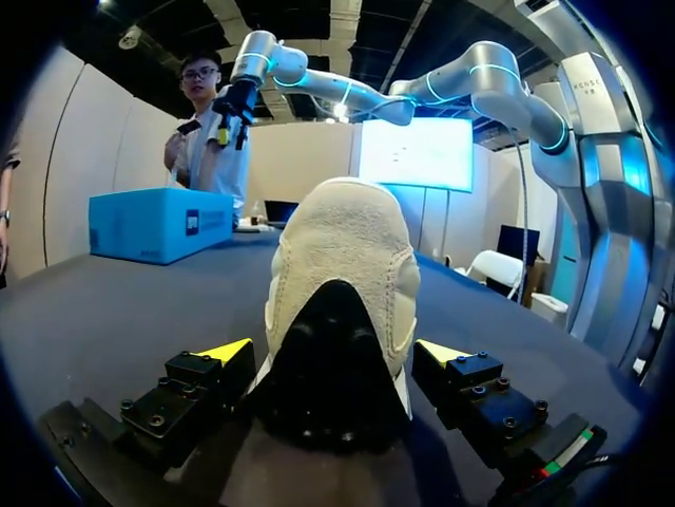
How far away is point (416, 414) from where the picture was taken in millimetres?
106

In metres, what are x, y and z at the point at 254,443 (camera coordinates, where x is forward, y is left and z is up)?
(0.077, 0.040, -0.091)

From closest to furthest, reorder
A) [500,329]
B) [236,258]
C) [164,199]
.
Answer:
1. [500,329]
2. [164,199]
3. [236,258]

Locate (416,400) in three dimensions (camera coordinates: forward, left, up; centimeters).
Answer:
(11.8, -5.3, -9.3)

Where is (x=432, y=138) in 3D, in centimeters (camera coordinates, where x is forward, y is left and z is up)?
(156.6, -82.4, 101.1)

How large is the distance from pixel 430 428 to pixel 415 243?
2.24m

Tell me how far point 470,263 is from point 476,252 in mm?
136

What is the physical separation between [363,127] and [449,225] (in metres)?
1.32

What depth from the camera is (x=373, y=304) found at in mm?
78

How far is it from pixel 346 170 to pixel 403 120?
167.2cm

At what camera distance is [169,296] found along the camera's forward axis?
0.22 m

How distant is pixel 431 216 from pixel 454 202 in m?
0.29

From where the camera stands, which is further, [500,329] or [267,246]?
[267,246]

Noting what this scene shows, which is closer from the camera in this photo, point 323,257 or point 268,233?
point 323,257

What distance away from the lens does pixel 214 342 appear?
0.16m

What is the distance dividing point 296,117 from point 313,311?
5.28 metres

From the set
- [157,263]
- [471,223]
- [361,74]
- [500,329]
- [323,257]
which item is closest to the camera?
[323,257]

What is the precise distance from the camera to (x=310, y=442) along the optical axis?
76 millimetres

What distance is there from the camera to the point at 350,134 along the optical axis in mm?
2153

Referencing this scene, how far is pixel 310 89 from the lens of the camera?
1.797 feet

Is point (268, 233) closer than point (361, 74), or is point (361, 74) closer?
point (268, 233)

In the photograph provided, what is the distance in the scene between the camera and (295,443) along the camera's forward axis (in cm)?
8.0

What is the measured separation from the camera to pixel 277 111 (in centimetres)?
399.5
